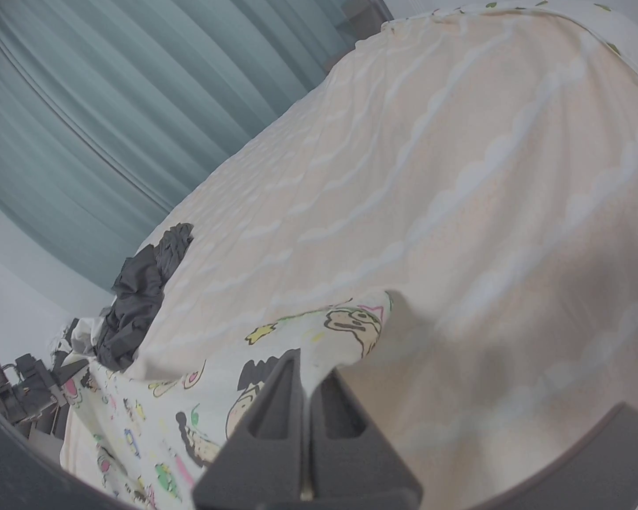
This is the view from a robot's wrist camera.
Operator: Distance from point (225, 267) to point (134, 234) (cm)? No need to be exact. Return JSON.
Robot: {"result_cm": 174}
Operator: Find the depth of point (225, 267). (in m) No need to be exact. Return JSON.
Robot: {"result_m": 0.37}
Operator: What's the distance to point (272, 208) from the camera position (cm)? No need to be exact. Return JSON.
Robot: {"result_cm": 38}
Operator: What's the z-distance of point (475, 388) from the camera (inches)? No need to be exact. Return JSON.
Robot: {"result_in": 4}
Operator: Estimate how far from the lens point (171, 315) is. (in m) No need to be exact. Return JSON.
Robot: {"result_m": 0.41}
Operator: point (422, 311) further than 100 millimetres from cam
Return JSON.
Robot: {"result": true}
